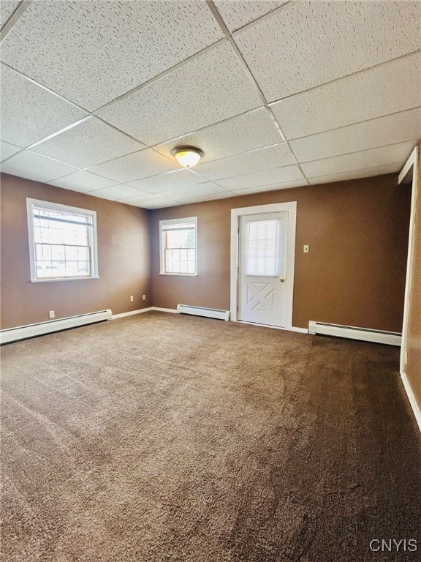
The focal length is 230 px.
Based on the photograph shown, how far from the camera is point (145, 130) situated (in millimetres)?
2129

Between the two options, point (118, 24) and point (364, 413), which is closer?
point (118, 24)

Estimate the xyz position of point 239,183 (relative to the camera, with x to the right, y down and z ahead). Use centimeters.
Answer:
(47, -158, 370)

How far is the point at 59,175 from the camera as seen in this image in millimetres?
3338

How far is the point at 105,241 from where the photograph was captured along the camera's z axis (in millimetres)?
4699

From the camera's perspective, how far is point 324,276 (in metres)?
3.76

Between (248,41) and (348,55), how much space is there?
593 mm

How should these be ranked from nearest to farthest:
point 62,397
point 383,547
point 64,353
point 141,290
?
1. point 383,547
2. point 62,397
3. point 64,353
4. point 141,290

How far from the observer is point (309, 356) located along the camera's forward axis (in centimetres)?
299

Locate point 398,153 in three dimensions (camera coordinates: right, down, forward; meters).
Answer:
(2.12, -1.43, 2.58)

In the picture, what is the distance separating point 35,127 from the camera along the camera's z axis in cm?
209

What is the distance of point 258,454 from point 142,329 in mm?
3108

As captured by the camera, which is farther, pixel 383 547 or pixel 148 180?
pixel 148 180

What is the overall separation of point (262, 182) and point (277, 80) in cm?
217

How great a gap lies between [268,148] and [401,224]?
87.8 inches

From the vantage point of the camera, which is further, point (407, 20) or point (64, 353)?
point (64, 353)

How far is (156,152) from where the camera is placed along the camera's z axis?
8.45 ft

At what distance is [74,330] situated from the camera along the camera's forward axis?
4098mm

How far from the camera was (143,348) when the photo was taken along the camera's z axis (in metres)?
3.29

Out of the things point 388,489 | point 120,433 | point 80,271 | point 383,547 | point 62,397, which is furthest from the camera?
point 80,271

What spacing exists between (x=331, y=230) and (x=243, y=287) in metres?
1.83

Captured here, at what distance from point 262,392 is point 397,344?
2.42 m

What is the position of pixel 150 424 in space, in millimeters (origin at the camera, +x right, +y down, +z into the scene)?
(-467, 1107, 1775)
